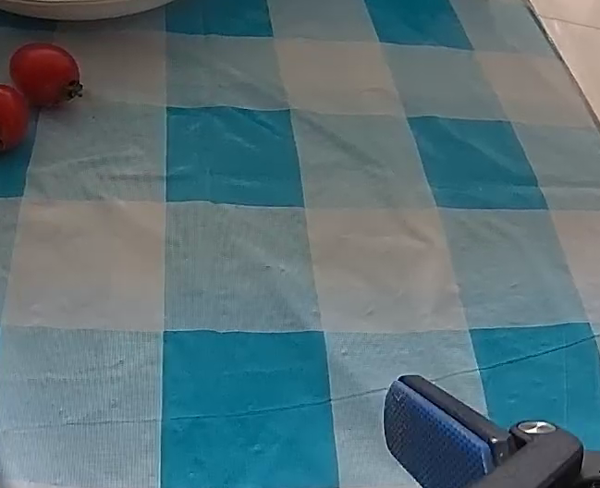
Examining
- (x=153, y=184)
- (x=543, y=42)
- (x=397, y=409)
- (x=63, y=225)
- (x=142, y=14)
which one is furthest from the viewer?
(x=543, y=42)

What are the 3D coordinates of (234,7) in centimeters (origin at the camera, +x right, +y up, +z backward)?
(-3.2, 12.5, -35.2)

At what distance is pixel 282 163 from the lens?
0.285 metres

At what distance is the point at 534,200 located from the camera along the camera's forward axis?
11.72 inches

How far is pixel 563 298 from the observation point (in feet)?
0.873

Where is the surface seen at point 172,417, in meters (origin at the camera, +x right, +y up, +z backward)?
(-0.039, -0.055, -0.210)

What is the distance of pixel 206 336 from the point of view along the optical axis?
230 mm

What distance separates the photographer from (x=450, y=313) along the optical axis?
25.2cm

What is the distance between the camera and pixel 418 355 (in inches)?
9.44

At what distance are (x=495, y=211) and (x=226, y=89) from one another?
13.2cm

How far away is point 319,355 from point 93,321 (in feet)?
0.254

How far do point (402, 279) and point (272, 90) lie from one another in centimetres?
11.3

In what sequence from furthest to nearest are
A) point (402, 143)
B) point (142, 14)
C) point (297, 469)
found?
point (142, 14), point (402, 143), point (297, 469)

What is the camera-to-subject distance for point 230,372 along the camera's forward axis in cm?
22.3

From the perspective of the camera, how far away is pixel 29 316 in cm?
21.9

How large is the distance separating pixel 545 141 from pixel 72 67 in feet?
0.741

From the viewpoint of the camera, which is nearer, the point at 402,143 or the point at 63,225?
the point at 63,225

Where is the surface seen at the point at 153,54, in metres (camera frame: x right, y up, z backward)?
(-0.068, 0.091, -0.316)

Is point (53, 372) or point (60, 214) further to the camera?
point (60, 214)

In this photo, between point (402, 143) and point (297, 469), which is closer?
point (297, 469)

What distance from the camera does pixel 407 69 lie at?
0.340 m

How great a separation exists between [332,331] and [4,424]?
0.375 feet

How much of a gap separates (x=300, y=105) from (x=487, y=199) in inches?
3.69
